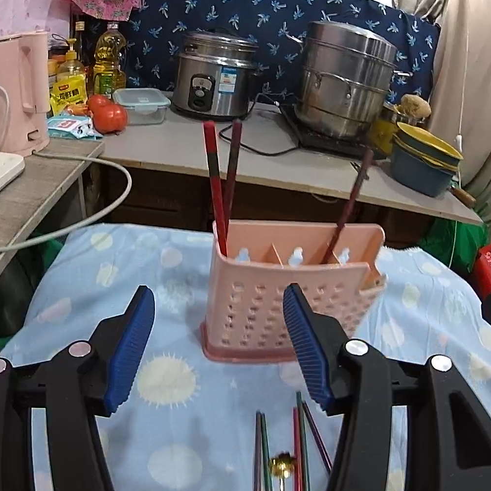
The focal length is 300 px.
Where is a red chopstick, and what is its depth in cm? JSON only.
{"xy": [234, 162], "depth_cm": 25.0}
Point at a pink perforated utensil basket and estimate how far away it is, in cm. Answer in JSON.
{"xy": [242, 327], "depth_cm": 27.4}
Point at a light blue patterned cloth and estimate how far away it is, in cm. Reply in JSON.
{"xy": [180, 442], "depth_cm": 21.7}
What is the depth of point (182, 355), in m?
0.30
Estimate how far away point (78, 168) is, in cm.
49.3
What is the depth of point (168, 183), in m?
0.75
